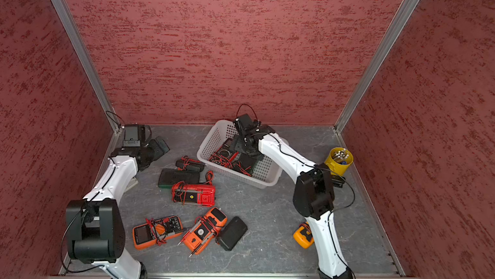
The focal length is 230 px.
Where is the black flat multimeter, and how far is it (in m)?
(233, 231), 0.856 m
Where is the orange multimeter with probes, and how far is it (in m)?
(204, 228), 0.845 m
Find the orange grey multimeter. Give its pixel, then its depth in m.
(150, 234), 0.829 m
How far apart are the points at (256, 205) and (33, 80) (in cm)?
87.3
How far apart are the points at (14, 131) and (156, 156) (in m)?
0.396
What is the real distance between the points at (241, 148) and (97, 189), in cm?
54.7
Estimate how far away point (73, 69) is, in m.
0.912
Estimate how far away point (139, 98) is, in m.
1.137
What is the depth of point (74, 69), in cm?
91.6
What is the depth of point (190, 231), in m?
0.840
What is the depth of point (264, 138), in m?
0.710
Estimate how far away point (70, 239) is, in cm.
45.6
